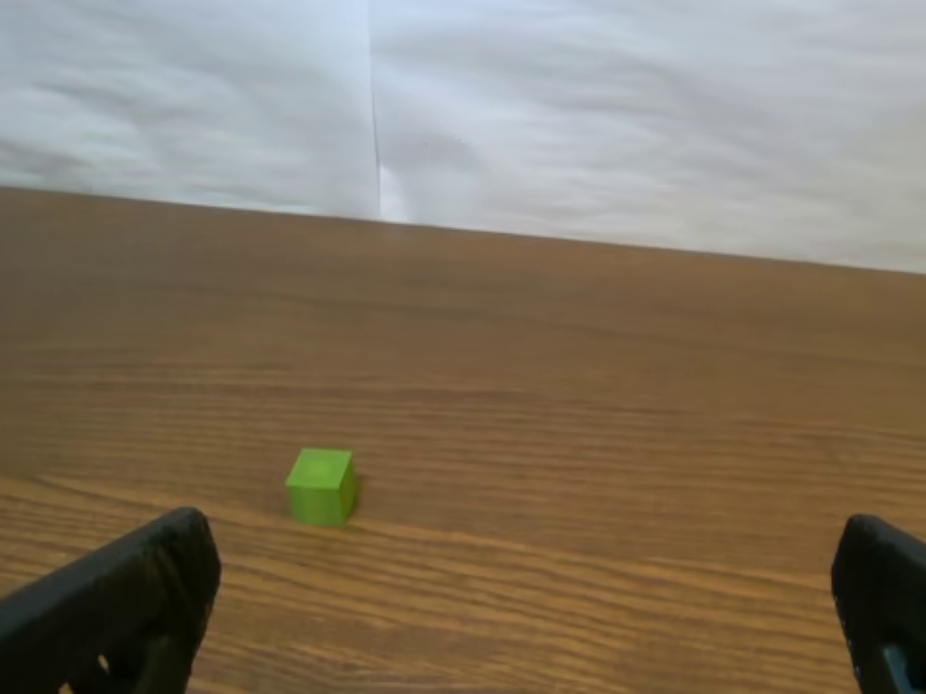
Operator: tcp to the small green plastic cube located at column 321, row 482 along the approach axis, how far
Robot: 14.6 centimetres.
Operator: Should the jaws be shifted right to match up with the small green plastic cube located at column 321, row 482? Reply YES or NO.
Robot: NO.
